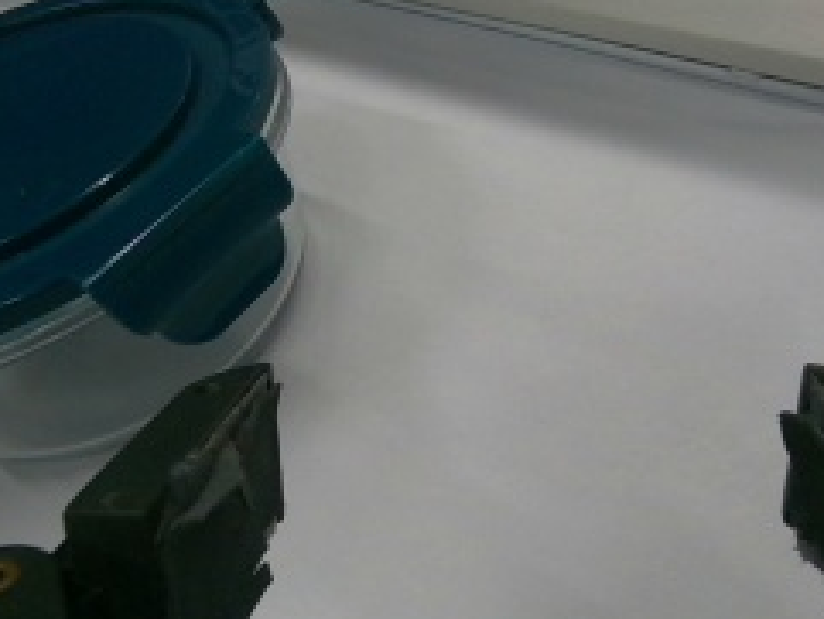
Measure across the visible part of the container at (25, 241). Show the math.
Physical size ~ 13.3 cm
Opposite edges: (25, 8), (25, 456)
Apparent size = 456 - 8 = 448 px
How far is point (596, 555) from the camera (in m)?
0.16
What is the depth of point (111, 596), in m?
0.07
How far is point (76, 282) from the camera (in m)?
0.14
